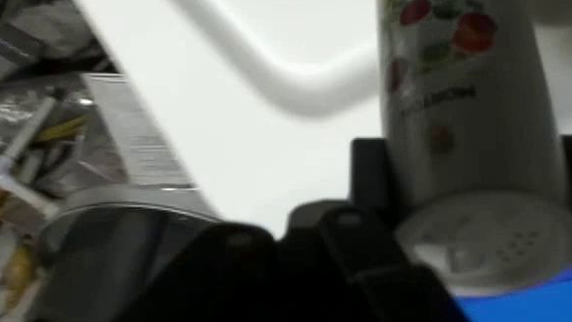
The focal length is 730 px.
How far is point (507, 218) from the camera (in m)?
0.139
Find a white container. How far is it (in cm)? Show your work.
Pixel: (460, 61)
Endpoints: (382, 126), (547, 87)
Apparent size = sqrt((547 - 382)^2 + (126 - 87)^2) = 170 px
Actual size ≈ 3.6 cm
Distance = focal length * actual size / apparent size = 730 * 3.6 / 170 = 15.5 cm
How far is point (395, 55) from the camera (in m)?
0.165
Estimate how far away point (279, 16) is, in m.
0.367
